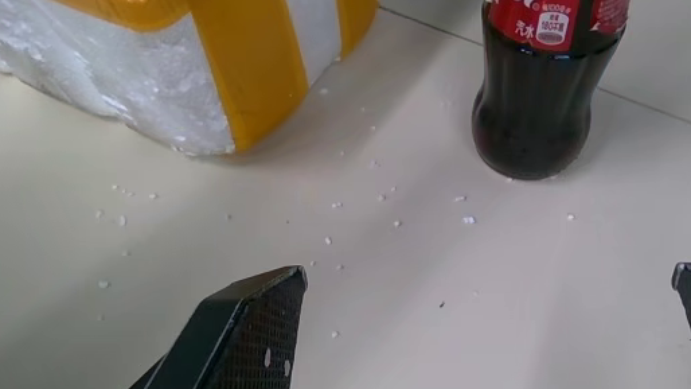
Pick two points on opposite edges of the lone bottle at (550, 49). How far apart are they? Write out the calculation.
True size ≈ 5.2 cm
Edges: (483, 37), (608, 61)
Size in pixels = √((608 - 483)² + (61 - 37)²) = 127 px
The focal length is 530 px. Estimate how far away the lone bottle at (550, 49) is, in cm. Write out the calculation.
Distance from the camera = focal length · true size / size in pixels = 530 · 5.2 / 127 = 21.7 cm
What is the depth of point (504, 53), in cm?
21.3
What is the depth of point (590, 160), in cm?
28.2
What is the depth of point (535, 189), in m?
0.27
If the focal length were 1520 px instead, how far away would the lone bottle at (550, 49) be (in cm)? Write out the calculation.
Distance from the camera = focal length · true size / size in pixels = 1520 · 5.2 / 127 = 62.2 cm
